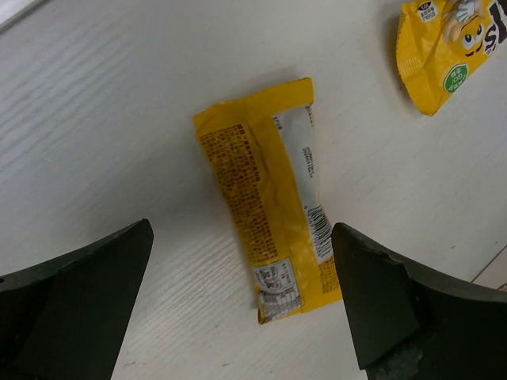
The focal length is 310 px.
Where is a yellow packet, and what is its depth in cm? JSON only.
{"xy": [256, 138], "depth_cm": 15.2}
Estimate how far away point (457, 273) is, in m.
0.24
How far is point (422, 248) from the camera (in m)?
0.23
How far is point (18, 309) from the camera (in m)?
0.07
